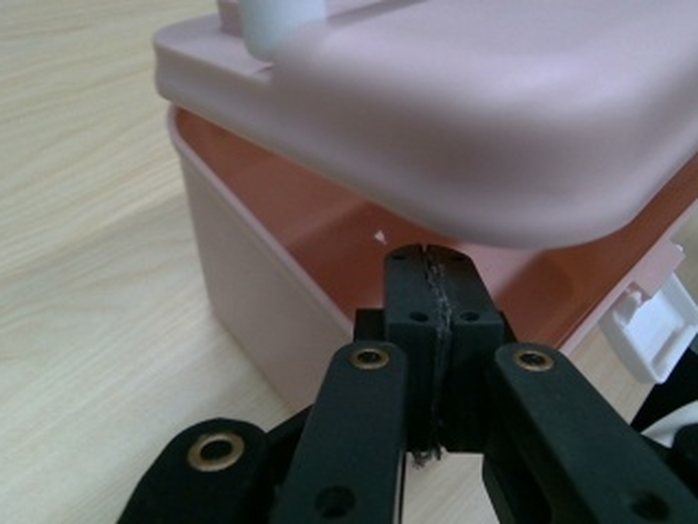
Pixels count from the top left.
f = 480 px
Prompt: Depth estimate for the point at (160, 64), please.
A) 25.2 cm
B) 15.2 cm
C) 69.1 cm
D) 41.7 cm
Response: B) 15.2 cm

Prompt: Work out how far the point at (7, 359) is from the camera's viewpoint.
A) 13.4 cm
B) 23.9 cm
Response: B) 23.9 cm

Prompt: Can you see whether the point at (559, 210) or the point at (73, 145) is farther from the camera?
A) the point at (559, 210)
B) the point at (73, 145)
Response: B) the point at (73, 145)

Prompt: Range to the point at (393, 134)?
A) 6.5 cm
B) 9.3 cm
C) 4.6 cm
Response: B) 9.3 cm

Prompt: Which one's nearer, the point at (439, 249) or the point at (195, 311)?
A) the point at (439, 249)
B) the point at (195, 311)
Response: A) the point at (439, 249)

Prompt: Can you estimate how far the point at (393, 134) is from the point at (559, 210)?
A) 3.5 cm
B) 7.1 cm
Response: A) 3.5 cm

